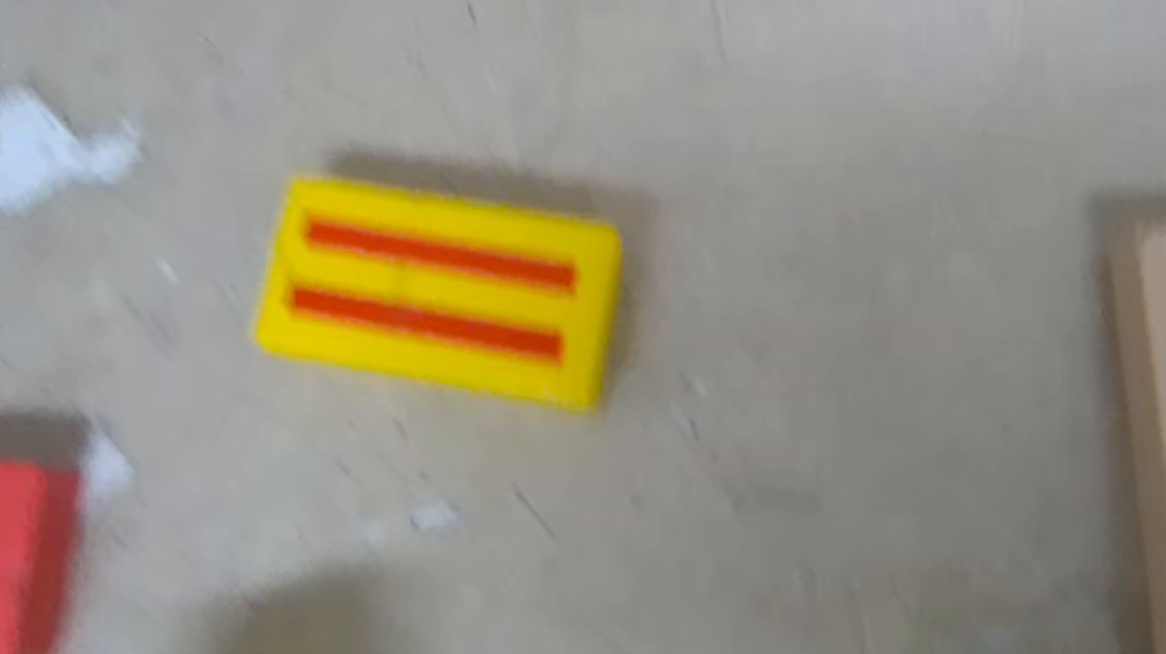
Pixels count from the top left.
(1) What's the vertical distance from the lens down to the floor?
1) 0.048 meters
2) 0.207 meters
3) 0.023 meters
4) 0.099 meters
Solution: 2
